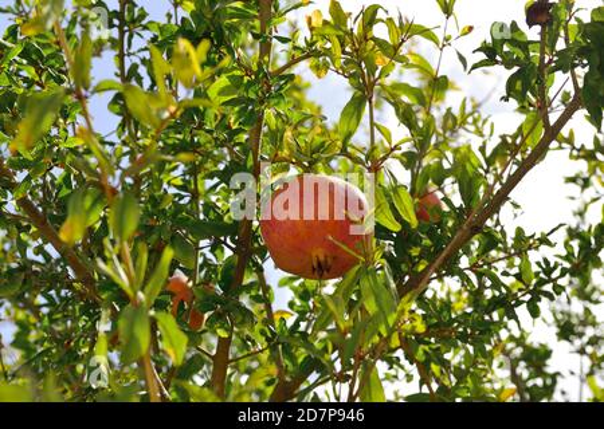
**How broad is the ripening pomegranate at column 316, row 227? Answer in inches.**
3.2 inches

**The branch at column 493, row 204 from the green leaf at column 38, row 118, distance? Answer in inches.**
16.6 inches

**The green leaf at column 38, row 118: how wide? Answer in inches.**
0.6 inches

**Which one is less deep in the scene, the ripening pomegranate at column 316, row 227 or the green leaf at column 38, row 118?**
The green leaf

